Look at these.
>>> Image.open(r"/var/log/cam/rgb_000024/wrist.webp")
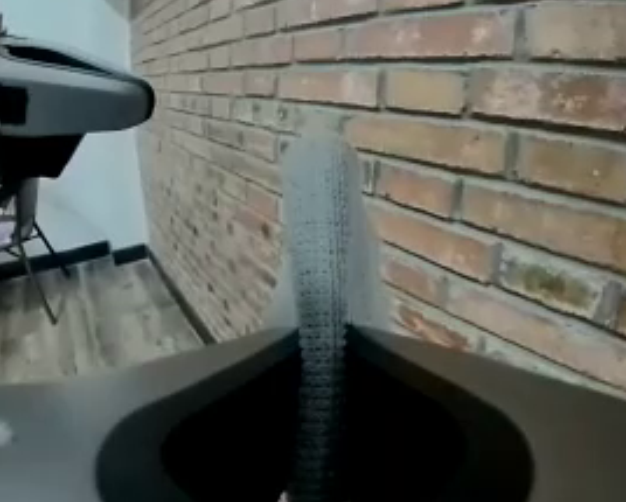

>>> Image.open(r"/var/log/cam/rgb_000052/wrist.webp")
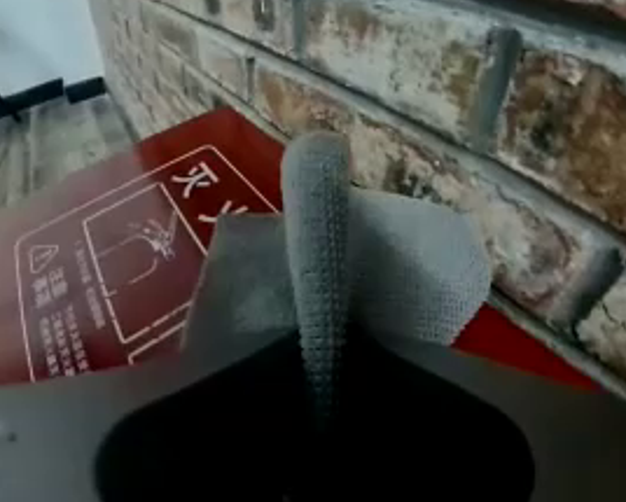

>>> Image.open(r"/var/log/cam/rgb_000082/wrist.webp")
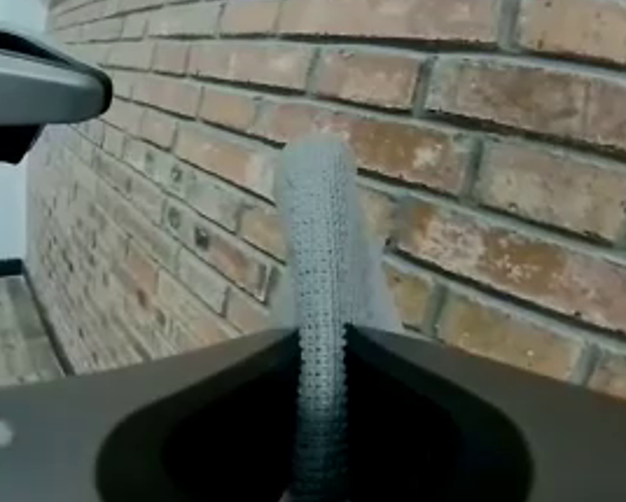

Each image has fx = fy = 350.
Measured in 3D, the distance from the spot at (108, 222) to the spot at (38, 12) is 133.4 cm.
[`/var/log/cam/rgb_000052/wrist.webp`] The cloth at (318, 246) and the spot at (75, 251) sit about 13.0 cm from each other.
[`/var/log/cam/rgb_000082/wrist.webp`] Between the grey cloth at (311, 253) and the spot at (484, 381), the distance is 5.4 cm.
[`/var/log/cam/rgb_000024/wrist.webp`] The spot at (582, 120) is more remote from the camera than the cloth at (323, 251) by 13.4 cm.
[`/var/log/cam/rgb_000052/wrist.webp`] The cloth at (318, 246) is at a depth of 10.5 cm.
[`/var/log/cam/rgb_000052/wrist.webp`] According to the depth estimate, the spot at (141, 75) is 61.5 cm from the camera.
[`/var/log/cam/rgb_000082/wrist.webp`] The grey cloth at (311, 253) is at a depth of 10.0 cm.
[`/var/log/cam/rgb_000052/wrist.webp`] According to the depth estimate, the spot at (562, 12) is 7.2 cm from the camera.
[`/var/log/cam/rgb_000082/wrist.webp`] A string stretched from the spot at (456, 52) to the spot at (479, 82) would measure 3.2 cm.
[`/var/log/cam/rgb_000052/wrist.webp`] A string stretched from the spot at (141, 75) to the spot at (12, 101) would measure 136.5 cm.
